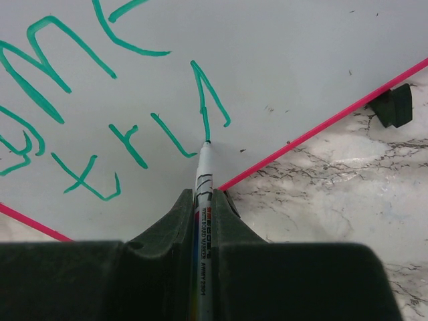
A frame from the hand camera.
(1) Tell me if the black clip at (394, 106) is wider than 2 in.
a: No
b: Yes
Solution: a
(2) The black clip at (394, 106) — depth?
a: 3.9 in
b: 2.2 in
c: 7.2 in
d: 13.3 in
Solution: c
